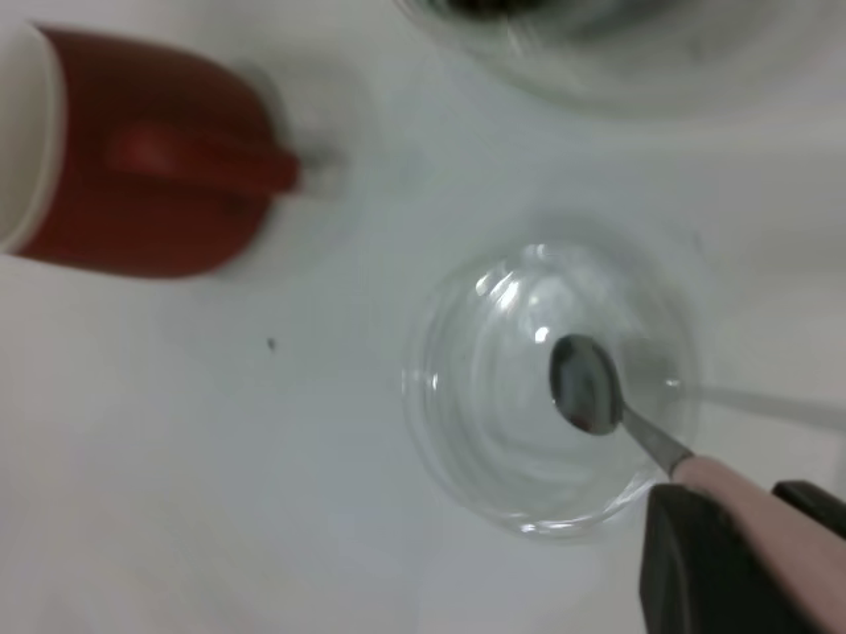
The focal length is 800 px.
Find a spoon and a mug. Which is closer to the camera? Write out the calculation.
Spoon: pixel (809, 571), depth ≈ 11.3 cm
Mug: pixel (146, 168), depth ≈ 25.6 cm
Depths: 11.3 < 25.6
Closer: spoon
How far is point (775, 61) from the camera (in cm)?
20.0
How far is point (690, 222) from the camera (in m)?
0.212
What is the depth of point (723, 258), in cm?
20.6
